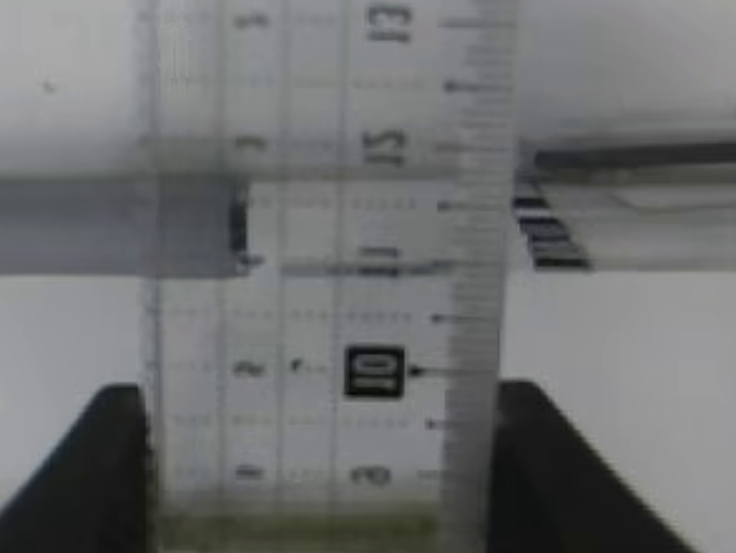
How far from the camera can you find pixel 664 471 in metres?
0.17

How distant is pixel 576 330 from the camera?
0.16 metres

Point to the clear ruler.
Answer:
[337,106]

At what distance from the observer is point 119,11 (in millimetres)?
140

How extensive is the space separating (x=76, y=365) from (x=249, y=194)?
59 mm

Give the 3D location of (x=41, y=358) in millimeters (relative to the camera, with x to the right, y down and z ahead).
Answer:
(-42, 10, 159)

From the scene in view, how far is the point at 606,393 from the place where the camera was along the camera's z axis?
0.16 m

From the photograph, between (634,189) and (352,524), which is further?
(634,189)

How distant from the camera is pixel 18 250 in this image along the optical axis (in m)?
0.14

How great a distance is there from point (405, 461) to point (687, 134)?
0.188ft

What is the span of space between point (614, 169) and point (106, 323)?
0.07 meters

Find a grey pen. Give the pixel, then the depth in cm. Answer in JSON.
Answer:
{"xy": [13, 224], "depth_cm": 14.4}

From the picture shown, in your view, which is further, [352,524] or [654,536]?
[352,524]

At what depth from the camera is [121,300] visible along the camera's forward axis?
15.6 centimetres

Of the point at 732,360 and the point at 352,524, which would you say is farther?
the point at 732,360

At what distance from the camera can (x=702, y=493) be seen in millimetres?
169

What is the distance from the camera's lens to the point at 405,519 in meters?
0.12

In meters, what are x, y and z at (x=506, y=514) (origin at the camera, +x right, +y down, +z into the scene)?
(0.012, 0.020, 0.107)
